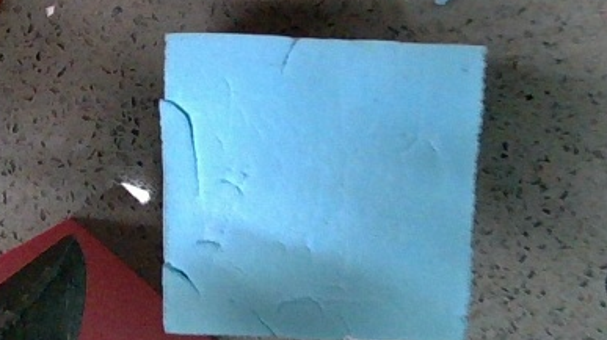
Find the true width of the cracked blue block. Measure in inches.
That'd be about 2.3 inches.
